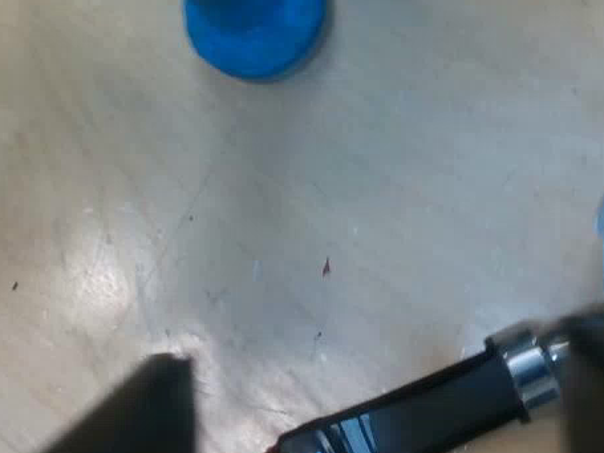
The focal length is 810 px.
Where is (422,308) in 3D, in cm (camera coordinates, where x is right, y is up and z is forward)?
(3.8, -2.6, 25.1)

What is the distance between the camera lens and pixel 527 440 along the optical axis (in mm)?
237

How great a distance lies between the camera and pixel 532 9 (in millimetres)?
250

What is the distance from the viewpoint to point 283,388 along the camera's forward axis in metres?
0.263

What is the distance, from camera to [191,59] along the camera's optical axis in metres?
0.288

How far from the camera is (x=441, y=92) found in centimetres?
25.7

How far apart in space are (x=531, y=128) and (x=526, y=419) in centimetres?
8.8

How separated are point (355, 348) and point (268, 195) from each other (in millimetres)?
59

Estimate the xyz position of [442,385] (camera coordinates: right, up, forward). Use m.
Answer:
(0.039, -0.044, 0.224)

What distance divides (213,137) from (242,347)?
7.2 cm

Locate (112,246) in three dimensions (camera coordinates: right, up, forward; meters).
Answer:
(-0.066, -0.007, 0.289)

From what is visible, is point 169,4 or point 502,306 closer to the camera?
point 502,306

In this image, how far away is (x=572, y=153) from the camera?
0.241 metres

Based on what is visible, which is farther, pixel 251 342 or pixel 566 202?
pixel 251 342

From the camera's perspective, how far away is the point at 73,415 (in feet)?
0.939

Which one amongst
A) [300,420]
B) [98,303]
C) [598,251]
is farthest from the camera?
[98,303]

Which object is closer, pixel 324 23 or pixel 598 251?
pixel 598 251

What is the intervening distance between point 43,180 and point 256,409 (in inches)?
4.54

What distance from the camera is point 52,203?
29.9 cm

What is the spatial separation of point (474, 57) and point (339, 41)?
46 mm

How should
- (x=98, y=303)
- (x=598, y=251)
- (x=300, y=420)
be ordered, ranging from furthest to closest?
(x=98, y=303) > (x=300, y=420) > (x=598, y=251)

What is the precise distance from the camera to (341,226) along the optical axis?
0.263m

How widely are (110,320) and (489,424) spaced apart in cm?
13.6
